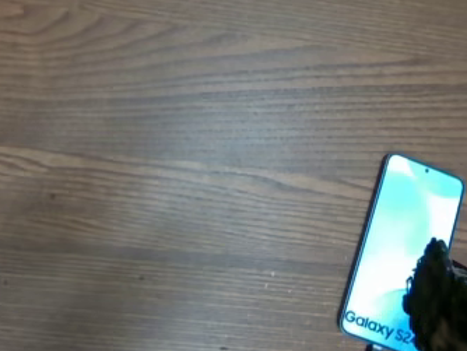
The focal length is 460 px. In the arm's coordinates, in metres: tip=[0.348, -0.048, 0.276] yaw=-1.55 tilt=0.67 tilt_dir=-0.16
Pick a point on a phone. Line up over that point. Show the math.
Phone: at (418, 197)
Where the gripper would land: (153, 225)
Gap right in the image ≈ 0.232 m
Gap up in the image ≈ 0.024 m
Image right, in the arm's axes = (cos(yaw), sin(yaw)) = (cos(-1.55), sin(-1.55)) = (0.021, -1.000)
Image up, in the arm's axes = (-sin(yaw), cos(yaw)) = (1.000, 0.021)
Move = gap right × image right + gap up × image up = 0.232 × (0.021, -1.000) + 0.024 × (1.000, 0.021) = (0.029, -0.231) m
Goal = tip + move = (0.348, -0.048) + (0.029, -0.231) = (0.377, -0.279) m
Length of the move = √(0.029² + (-0.231)²) = 0.233 m
Lined up before moving (within 0.02 m)? 0.233 ≥ 0.02, so no
